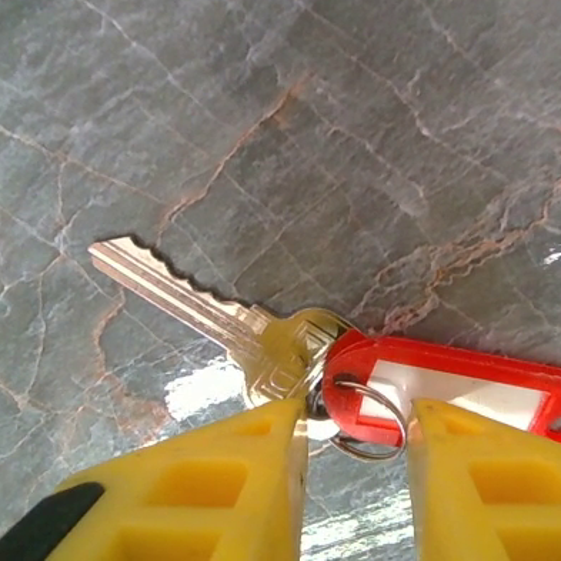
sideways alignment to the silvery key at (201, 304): 27 mm left
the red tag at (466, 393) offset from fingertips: 18 mm right; 4 mm up; 3 mm forward
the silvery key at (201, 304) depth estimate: 95 mm
